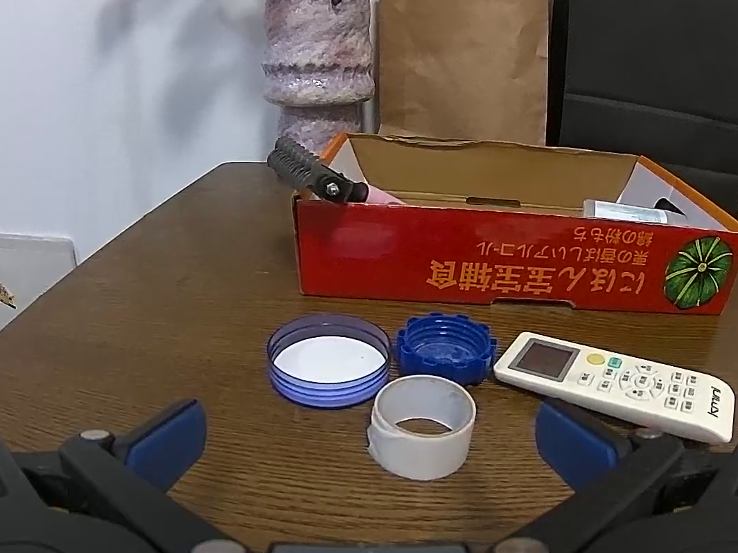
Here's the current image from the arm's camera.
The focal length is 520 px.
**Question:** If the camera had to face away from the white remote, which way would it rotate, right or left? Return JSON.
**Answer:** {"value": "left"}

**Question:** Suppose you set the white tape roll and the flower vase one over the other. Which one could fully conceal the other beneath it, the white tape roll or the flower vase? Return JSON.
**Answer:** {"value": "the flower vase"}

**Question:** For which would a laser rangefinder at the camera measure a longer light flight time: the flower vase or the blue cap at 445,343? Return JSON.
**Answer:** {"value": "the flower vase"}

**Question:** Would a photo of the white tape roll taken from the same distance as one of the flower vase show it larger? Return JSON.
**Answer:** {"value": "no"}

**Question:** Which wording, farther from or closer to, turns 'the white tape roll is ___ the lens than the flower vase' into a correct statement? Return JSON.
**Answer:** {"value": "closer to"}

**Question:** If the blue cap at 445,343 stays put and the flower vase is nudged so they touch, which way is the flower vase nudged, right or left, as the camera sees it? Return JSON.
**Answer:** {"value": "right"}

